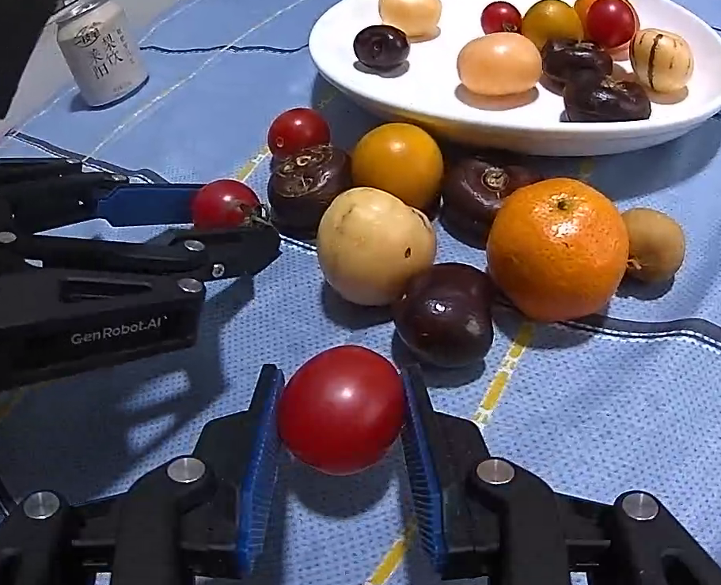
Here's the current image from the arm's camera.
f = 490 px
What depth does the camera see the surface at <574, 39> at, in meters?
~0.224 metres
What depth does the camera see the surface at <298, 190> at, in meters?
~0.195 metres
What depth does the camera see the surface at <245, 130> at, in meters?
~0.272 metres
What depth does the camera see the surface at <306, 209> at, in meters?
~0.196 metres
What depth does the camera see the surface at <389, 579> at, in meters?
~0.114 metres
